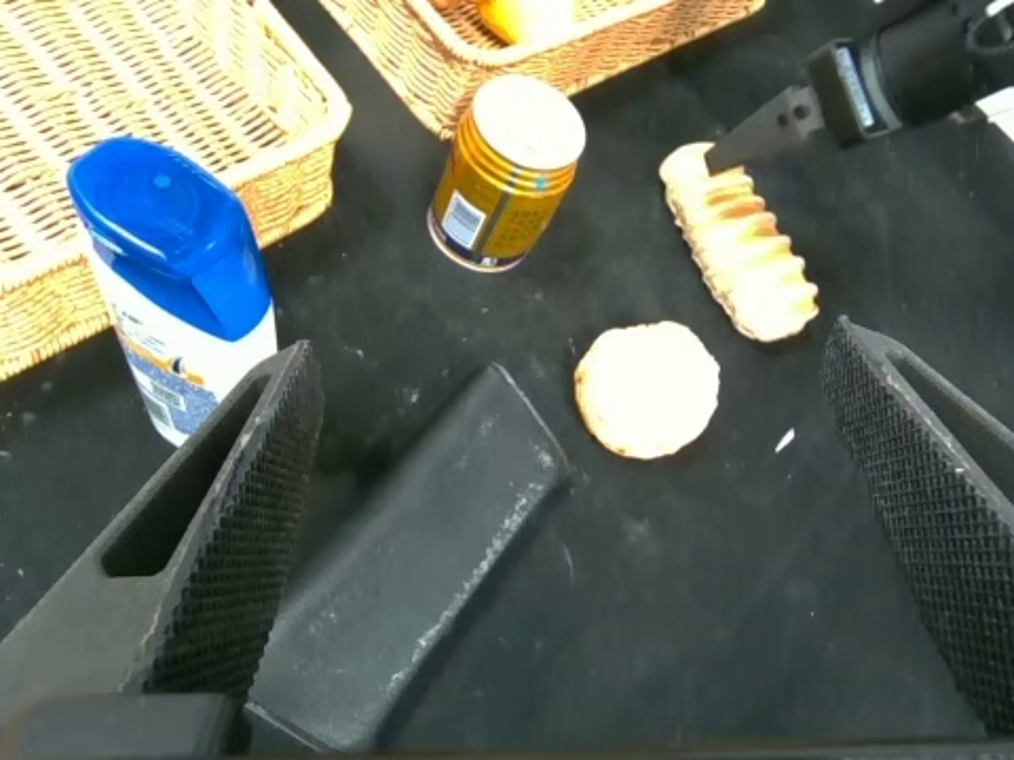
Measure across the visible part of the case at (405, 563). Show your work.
True size ≈ 6.0 cm
Edge pixels: (351, 525), (465, 605)
Size in pixels = sqrt((465 - 351)^2 + (605 - 525)^2) = 139 px
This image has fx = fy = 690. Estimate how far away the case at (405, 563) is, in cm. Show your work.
Distance = focal length * true size / size in pixels = 690 * 6.0 / 139 = 29.8 cm
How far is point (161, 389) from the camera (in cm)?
24.5
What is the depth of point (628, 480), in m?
0.377
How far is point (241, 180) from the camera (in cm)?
29.5
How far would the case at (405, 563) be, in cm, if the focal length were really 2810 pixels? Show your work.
Distance = focal length * true size / size in pixels = 2810 * 6.0 / 139 = 121.3 cm
